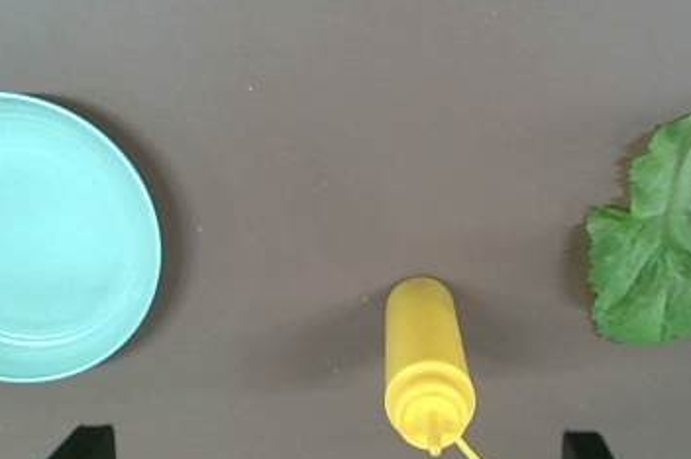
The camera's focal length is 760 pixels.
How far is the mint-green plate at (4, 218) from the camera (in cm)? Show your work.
True size ≈ 19.5 cm
Edge pixels: (6, 95), (6, 379)
Size in pixels = 379 - 95 = 284 px
Distance from the camera = focal length * true size / size in pixels = 760 * 19.5 / 284 = 52.2 cm
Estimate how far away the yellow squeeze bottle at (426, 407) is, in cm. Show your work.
True size ≈ 4.7 cm
Edge pixels: (390, 422), (474, 389)
Size in pixels = sqrt((474 - 390)^2 + (422 - 389)^2) = 90 px
Distance from the camera = focal length * true size / size in pixels = 760 * 4.7 / 90 = 39.7 cm
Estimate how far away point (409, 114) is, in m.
0.501
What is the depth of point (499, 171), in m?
0.511
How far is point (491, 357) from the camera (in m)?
0.541
